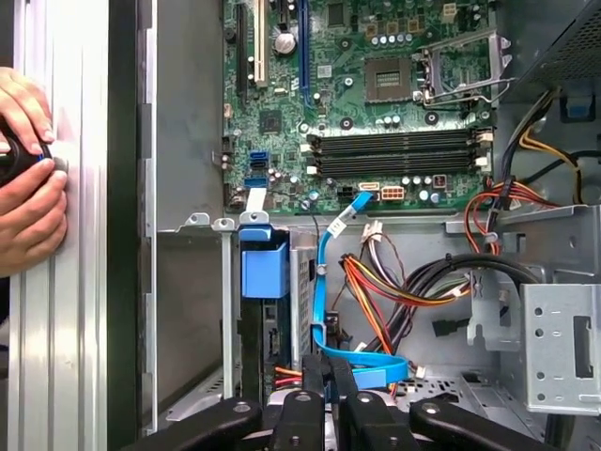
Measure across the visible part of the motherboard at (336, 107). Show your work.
True span ≈ 24.4 cm
Endpoints: (223, 107), (492, 107)
Span in the image = 492 - 223 = 269 px
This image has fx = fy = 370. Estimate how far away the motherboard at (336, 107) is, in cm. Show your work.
Depth = focal length · true span / span in the image = 370 · 24.4 / 269 = 33.6 cm
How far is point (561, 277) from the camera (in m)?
0.208
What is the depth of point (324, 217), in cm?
34.9
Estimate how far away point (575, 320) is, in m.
0.172
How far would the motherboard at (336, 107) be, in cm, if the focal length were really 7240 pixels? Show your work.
Depth = focal length · true span / span in the image = 7240 · 24.4 / 269 = 656.7 cm
